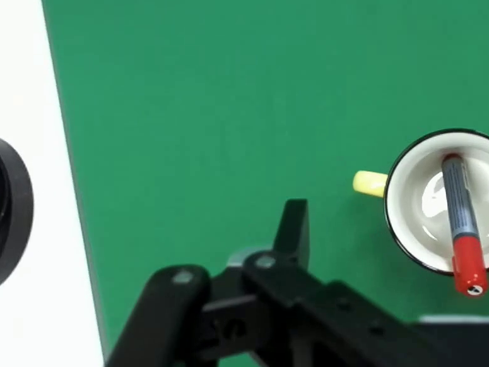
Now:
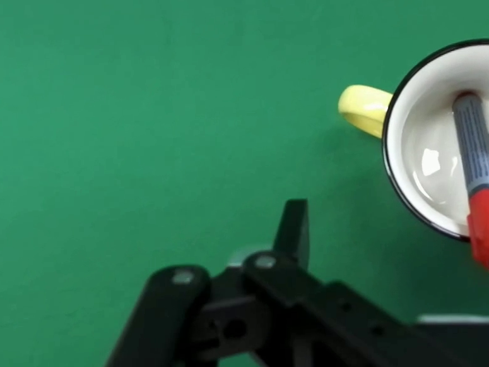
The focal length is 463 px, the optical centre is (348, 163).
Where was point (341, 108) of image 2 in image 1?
[355, 187]
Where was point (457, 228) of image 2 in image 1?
[444, 266]
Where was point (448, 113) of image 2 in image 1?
[439, 173]
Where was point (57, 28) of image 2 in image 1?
[145, 147]
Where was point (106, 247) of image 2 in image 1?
hidden
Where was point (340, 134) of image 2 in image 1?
[363, 198]
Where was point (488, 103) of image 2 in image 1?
[469, 160]
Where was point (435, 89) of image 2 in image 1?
[422, 163]
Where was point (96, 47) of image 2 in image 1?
[175, 158]
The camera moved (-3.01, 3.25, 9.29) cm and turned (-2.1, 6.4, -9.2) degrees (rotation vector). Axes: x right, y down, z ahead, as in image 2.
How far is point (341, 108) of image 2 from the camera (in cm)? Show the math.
Match in image 1: (355, 187)
Lens distortion: small
Corrected for the turn = (355, 187) rotated by (2.1, -6.4, 9.2) degrees = (301, 167)
Parallax in y = 167 − 108 = 59 px
Pixels from centre = 167 − 163 = 4 px
Depth = (focal length × move down − pixels from centre × move ahead) ÷ parallax = (463 × 3.25 − 4 × 9.29) ÷ 59 = (1504.75 − 37.16) ÷ 59 = 1467.59 ÷ 59 = 24.9 cm
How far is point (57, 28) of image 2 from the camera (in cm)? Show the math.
Match in image 1: (145, 147)
Lens distortion: small
Corrected for the turn = (145, 147) rotated by (2.1, -6.4, 9.2) degrees = (86, 90)
Parallax in y = 90 − 28 = 62 px
Pixels from centre = 90 − 163 = -73 px
Depth = (focal length × move down − pixels from centre × move ahead) ÷ parallax = (463 × 3.25 − (-73) × 9.29) ÷ 62 = (1504.75 − (-678.17)) ÷ 62 = 2182.92 ÷ 62 = 35.2 cm
